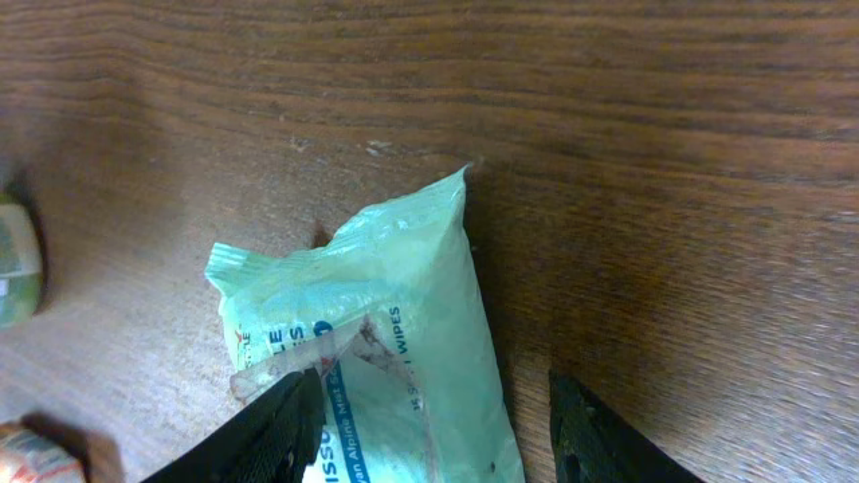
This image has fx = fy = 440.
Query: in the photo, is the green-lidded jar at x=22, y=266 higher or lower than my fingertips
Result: higher
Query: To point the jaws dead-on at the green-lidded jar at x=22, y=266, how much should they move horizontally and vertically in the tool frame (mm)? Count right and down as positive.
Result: -184, 21
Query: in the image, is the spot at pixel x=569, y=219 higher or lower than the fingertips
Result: higher
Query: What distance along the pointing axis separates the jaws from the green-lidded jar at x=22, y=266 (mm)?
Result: 100
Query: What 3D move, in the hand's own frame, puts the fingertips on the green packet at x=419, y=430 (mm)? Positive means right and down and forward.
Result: -1, 2, -7
